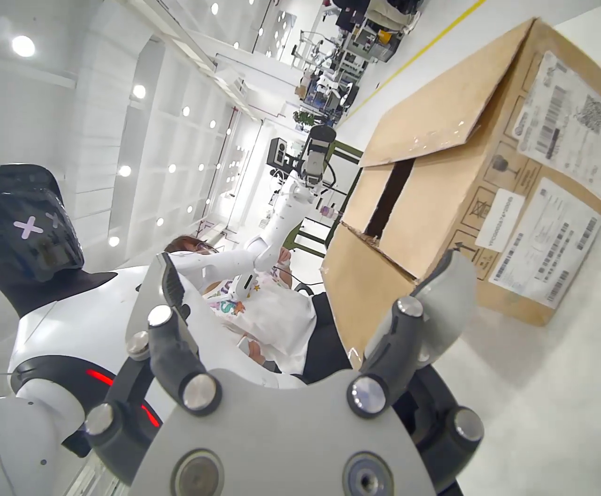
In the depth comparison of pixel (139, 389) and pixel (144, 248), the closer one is pixel (139, 389).
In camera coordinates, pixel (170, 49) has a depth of 4.42 meters.
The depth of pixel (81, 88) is 3.31 meters.
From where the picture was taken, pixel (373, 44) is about 3.54 meters away.
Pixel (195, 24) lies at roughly 4.38 meters from the camera.
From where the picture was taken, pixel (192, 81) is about 5.31 meters away.
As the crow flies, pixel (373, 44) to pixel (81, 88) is 4.82 meters.
